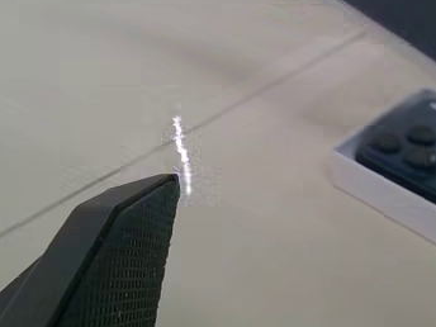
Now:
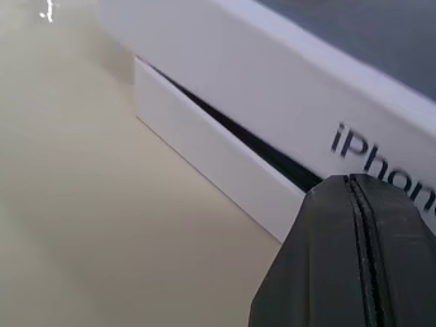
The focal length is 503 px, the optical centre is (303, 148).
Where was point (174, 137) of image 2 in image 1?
[354, 192]
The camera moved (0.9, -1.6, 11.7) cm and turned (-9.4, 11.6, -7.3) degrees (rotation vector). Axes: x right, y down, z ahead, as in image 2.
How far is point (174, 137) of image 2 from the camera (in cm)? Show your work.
In image 1: (354, 192)
Lens distortion: small
Corrected for the turn = (354, 192) rotated by (9.4, -11.6, 7.3) degrees = (251, 109)
Shift in x = 251 - 174 = 77 px
Pixels from centre = 251 - 303 = -52 px
Depth = (focal length * move right - pixels from centre * move ahead) / shift = (503 * 0.9 - (-52) * 11.7) / 77 = (452.7 - (-608.4)) / 77 = 1061.1 / 77 = 13.8 cm
